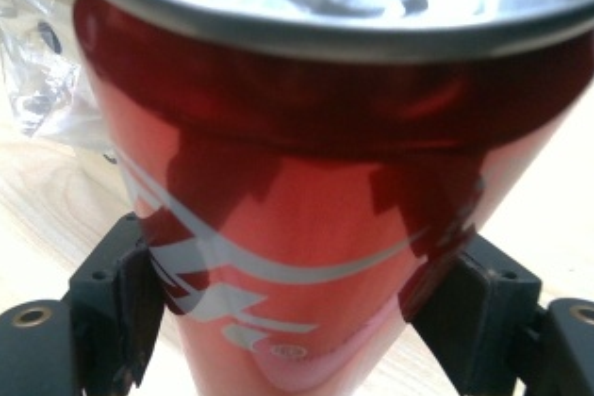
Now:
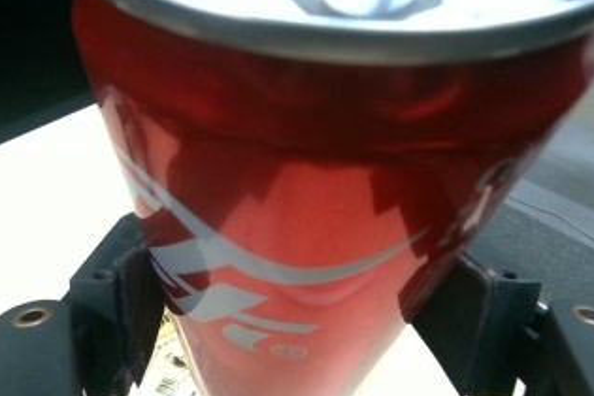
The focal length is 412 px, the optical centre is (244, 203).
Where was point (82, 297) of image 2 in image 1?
on the gripper
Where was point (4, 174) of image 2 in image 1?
out of view
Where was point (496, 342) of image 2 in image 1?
on the gripper
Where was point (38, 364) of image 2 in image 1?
on the gripper
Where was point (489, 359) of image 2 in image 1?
on the gripper
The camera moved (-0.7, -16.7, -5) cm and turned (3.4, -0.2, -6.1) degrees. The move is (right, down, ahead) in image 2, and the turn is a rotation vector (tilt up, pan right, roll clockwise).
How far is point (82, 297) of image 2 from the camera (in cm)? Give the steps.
In image 1: it moves with the camera, so can't triangulate
Depth by eye ≈ 6.8 cm
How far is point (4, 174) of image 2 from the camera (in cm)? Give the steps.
In image 1: out of view, so can't triangulate
Depth by eye ≈ 48.3 cm
